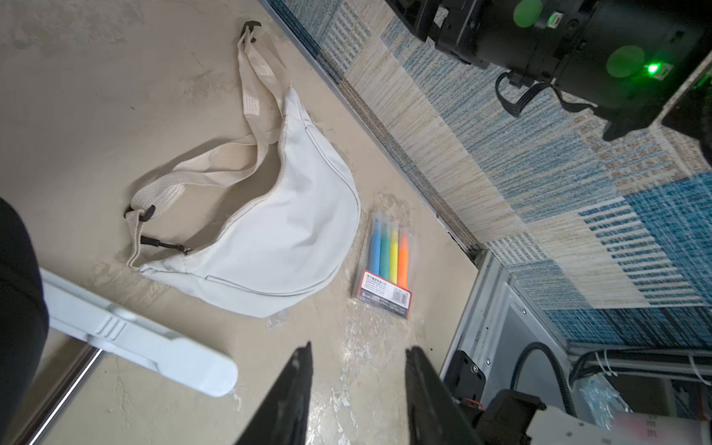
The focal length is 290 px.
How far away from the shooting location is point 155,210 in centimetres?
32.6

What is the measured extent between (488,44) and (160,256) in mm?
363

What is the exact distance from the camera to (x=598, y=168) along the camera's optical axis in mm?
392

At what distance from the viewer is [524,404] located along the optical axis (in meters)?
0.349

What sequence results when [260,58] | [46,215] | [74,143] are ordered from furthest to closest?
[260,58], [74,143], [46,215]

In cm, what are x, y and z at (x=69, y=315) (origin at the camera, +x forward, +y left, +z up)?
(24.3, 23.4, -7.1)

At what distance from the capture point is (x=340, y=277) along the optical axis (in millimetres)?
420

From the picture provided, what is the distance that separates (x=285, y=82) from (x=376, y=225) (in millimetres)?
261

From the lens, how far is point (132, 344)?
25.9 cm

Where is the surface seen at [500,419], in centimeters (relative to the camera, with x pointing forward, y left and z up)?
(34.5, -16.8, -21.4)

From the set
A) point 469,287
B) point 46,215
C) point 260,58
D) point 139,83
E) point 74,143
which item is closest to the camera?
point 46,215

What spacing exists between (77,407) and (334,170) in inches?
14.13

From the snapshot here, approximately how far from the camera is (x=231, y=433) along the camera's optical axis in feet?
1.033

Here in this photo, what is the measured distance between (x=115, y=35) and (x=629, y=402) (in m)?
1.079

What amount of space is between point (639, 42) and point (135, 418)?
465 mm

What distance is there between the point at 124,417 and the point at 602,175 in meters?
0.618

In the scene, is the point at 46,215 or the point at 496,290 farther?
the point at 496,290

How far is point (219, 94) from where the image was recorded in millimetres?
399

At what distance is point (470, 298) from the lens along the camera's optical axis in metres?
0.540

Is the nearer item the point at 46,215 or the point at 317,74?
the point at 46,215

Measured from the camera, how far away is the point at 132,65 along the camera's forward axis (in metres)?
0.353

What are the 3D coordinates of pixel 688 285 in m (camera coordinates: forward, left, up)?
(0.420, -0.491, -0.086)

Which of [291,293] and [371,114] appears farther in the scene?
[371,114]
